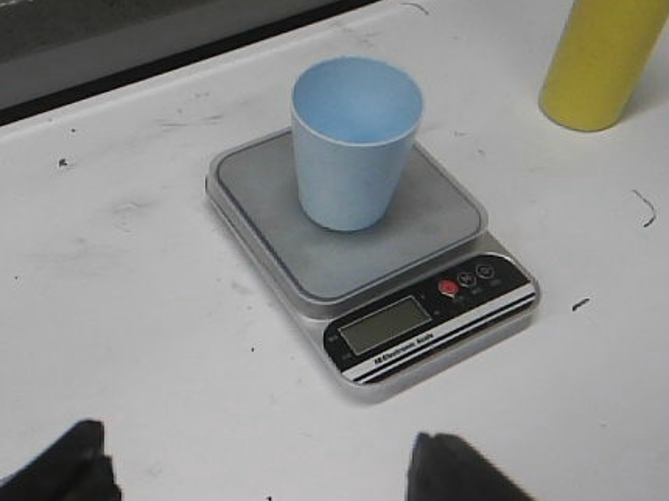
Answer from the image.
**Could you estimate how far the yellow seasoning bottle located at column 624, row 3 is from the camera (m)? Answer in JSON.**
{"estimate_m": 0.509}

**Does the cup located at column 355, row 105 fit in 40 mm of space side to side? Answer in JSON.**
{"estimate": false}

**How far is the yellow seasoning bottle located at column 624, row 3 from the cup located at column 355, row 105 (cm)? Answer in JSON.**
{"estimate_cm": 20.4}

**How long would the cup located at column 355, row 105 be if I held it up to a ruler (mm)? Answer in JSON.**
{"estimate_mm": 101}

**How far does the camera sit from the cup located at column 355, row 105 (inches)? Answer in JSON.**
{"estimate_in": 18.3}

